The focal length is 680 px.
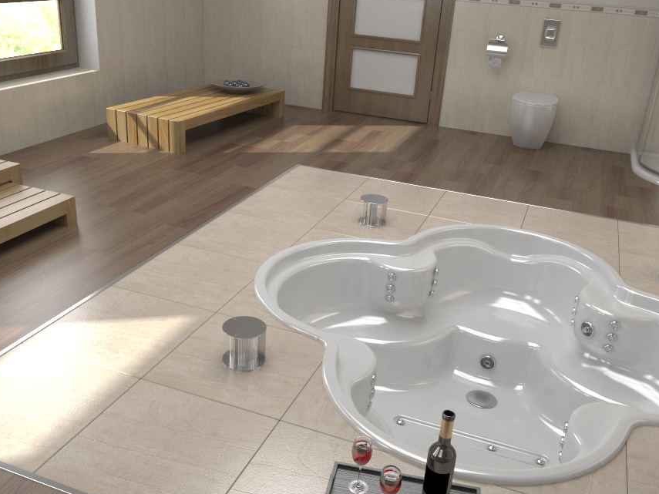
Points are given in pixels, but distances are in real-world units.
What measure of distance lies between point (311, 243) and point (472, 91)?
2957 millimetres

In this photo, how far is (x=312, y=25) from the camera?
593 cm

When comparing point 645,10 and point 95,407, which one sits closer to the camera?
point 95,407

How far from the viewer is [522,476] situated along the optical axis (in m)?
1.90

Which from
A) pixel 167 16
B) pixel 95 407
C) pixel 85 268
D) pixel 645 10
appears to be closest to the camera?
pixel 95 407

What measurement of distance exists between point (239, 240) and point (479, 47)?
3.15 metres

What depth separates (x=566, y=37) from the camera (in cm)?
526

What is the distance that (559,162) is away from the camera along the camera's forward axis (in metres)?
5.03

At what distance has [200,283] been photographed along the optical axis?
2878 millimetres

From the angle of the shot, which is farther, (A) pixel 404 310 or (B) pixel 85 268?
(A) pixel 404 310

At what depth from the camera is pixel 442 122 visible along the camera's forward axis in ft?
19.1

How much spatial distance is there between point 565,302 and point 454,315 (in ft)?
1.84

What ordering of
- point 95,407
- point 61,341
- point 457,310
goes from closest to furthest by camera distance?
point 95,407, point 61,341, point 457,310

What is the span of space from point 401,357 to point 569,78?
3.13 m

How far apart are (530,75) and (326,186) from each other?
7.50ft

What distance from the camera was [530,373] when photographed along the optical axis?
340 centimetres

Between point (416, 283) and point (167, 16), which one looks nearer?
point (416, 283)

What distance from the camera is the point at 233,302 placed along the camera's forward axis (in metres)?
2.75

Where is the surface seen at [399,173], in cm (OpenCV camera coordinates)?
(46, -48, 451)

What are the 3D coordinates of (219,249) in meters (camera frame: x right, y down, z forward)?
(-0.52, 0.01, 3.22)

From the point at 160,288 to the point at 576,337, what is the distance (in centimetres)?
189

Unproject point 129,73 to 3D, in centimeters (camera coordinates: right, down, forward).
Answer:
(-158, -137, 540)

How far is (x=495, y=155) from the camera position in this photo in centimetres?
510
